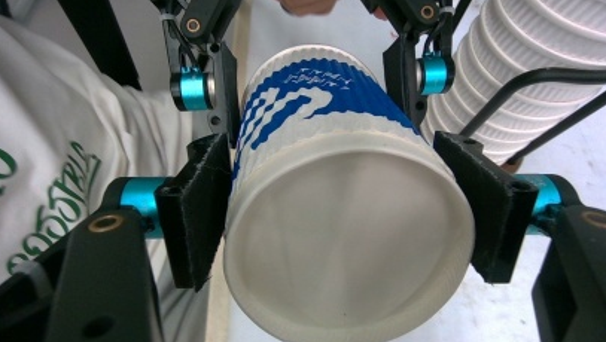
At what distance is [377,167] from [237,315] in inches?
7.29

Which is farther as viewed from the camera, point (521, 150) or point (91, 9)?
point (91, 9)

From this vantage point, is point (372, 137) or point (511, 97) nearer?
point (372, 137)

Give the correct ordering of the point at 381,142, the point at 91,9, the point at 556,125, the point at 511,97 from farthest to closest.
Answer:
the point at 91,9
the point at 556,125
the point at 511,97
the point at 381,142

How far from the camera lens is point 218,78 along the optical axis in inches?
4.76

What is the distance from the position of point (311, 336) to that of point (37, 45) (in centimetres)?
36.7

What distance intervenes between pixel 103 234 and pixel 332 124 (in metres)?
0.052

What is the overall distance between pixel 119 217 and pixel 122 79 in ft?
1.703

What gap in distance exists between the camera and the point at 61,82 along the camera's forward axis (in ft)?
0.959

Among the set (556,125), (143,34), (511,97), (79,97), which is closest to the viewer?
(511,97)

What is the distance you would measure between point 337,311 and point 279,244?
2.8 cm

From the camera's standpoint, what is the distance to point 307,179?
0.224 feet

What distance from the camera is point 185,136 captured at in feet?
1.194

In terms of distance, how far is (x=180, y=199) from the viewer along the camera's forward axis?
0.073 m

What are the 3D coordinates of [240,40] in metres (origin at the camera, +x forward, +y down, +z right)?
(0.318, -0.128, -0.062)

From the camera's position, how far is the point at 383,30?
32.9 cm

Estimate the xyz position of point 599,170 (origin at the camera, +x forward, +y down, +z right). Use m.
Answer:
(0.268, -0.001, 0.248)

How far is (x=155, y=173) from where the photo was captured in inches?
12.27

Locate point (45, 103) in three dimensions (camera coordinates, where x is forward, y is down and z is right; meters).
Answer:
(0.264, -0.056, -0.211)

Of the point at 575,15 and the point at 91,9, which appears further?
the point at 91,9

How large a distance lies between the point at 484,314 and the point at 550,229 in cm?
18.1

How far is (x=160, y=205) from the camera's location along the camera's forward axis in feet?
0.241

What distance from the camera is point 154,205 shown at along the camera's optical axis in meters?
0.082
